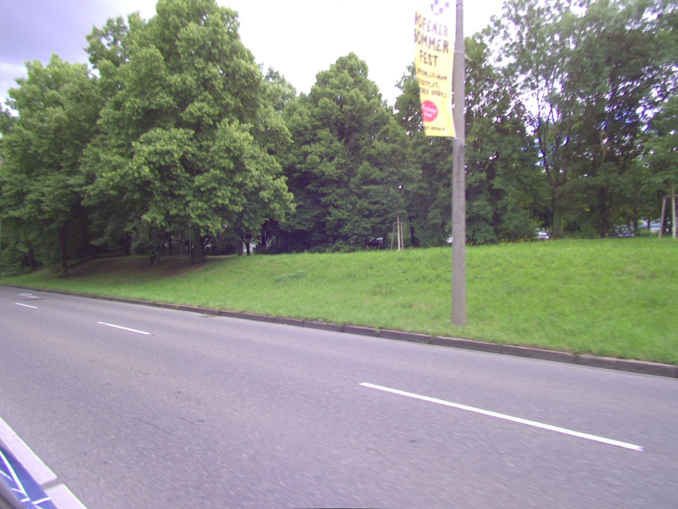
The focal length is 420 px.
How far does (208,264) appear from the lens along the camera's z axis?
25.5 metres

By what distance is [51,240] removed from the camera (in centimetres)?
3690

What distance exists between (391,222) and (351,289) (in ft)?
73.6

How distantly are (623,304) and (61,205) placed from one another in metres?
30.2

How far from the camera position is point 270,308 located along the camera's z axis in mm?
12250

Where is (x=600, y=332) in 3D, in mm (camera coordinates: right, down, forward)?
(4464, 1296, 7180)

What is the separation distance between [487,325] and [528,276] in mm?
3380

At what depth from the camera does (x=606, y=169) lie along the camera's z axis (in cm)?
2882

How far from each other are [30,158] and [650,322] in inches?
1430

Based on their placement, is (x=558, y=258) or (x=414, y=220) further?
(x=414, y=220)

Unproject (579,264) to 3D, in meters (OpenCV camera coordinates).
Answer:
(6.47, 0.26, 11.34)

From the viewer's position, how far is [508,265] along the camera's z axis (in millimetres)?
12667

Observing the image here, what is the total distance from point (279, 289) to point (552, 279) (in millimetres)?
9601

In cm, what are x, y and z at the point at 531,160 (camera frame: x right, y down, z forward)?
(1392, -656, 3038)

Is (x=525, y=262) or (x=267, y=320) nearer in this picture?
(x=267, y=320)

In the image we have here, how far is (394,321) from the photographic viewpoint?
951 centimetres

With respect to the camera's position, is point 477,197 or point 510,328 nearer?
point 510,328

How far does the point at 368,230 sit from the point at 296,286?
1945 cm

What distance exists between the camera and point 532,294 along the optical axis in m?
10.3

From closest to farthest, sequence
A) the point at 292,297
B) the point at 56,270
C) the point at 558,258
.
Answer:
1. the point at 558,258
2. the point at 292,297
3. the point at 56,270

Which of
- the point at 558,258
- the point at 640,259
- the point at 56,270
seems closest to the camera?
the point at 640,259

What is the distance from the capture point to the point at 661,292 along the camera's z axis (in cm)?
877

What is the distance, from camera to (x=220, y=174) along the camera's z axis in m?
22.1
